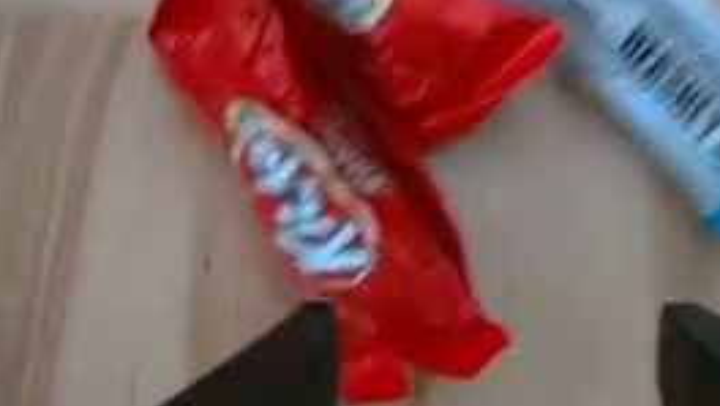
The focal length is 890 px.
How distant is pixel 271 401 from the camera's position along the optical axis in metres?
0.078

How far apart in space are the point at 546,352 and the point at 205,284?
0.208ft

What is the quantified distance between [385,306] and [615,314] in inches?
1.91

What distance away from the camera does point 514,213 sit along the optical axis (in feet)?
0.547

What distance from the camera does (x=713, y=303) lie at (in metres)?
0.169

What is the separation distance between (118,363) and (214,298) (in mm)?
19

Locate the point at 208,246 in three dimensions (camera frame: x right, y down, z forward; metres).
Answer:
(-0.026, 0.008, 0.158)

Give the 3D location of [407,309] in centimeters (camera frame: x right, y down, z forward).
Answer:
(0.8, 1.8, 14.8)

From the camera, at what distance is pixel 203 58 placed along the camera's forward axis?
0.150m

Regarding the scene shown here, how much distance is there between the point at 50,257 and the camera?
15.4 centimetres

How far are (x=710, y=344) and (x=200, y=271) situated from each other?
93 millimetres

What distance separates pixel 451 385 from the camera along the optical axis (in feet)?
0.525

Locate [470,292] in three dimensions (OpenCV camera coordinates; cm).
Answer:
(1.9, 1.6, 15.4)

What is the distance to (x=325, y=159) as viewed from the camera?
14.6cm

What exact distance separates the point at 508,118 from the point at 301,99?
4.4cm

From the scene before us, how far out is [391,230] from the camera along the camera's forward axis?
147 millimetres

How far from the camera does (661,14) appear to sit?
6.40 inches

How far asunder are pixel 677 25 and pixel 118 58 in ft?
0.339
